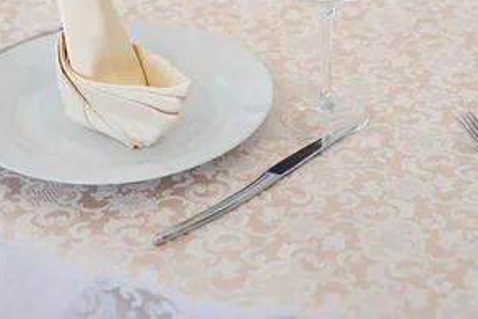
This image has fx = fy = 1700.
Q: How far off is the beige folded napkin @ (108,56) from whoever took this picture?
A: 1.37 meters
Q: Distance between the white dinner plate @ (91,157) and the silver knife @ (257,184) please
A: 0.13 meters
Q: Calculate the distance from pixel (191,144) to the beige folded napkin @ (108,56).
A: 0.10 meters
